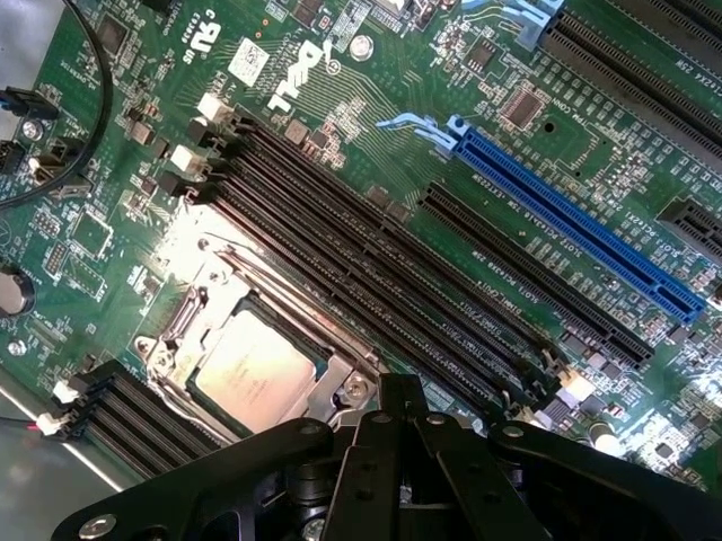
In three-dimensional space, how far apart are pixel (x=381, y=342) and pixel (x=368, y=491) (mm)? No need to be exact. -> Roughly 88 mm
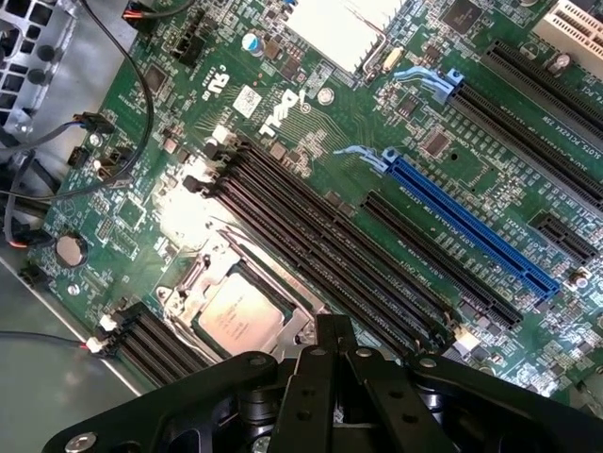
In three-dimensional space, how far apart are pixel (x=424, y=121) and pixel (x=232, y=230) (mm)? No need to be exact. -> Roughly 113 mm
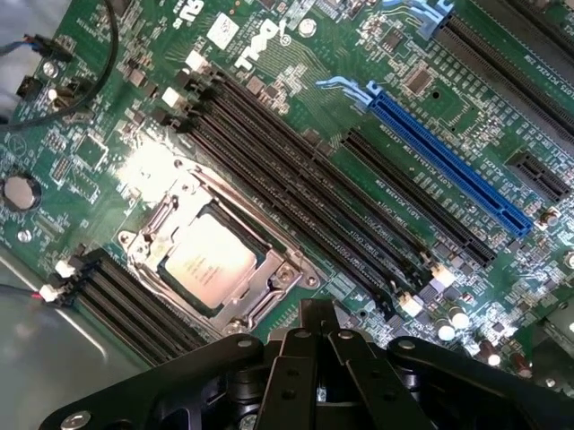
In three-dimensional space, how far apart are pixel (x=123, y=307) and pixel (x=280, y=236) (mm)? No need to be exact. -> Roughly 108 mm
